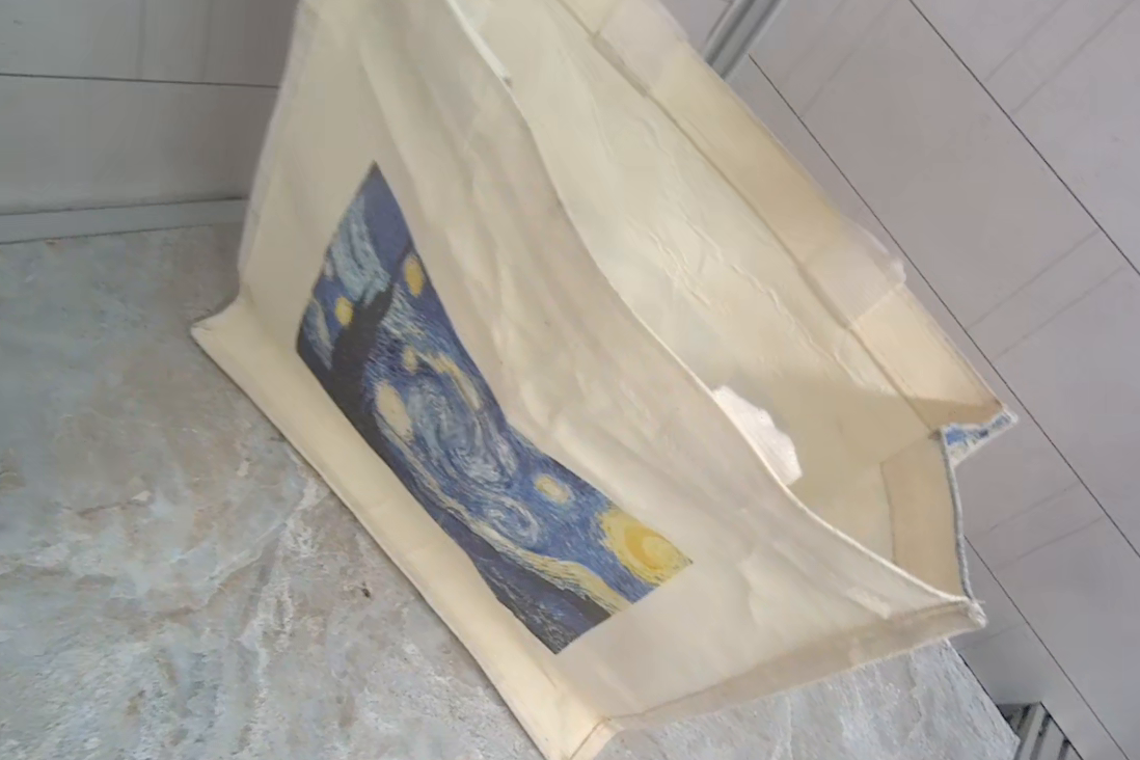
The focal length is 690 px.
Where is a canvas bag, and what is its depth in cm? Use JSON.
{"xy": [565, 324], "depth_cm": 24.6}
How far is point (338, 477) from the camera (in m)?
0.429
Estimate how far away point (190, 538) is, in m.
0.376
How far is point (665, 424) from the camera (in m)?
0.238
